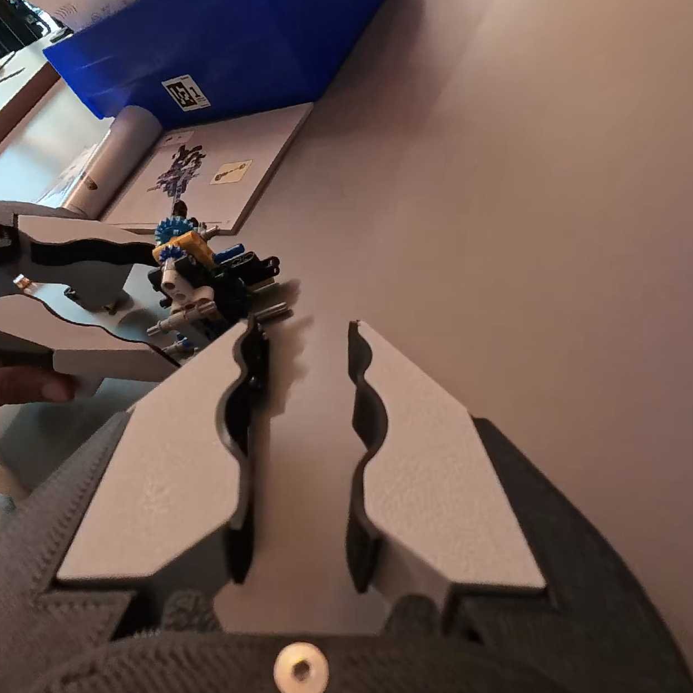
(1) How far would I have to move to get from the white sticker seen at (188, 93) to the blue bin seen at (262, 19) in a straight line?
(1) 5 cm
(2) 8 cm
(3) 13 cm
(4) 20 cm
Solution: (3) 13 cm
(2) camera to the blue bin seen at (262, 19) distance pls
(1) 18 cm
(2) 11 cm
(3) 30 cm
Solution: (3) 30 cm
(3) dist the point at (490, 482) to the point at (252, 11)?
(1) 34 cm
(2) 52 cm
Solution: (1) 34 cm
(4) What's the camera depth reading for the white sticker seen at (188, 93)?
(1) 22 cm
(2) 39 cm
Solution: (2) 39 cm
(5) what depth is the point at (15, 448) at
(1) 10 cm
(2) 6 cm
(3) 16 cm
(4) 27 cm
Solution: (4) 27 cm
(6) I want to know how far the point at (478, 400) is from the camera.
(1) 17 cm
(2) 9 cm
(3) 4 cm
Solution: (1) 17 cm
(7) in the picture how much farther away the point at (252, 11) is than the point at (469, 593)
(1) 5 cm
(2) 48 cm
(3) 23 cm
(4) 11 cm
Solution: (3) 23 cm
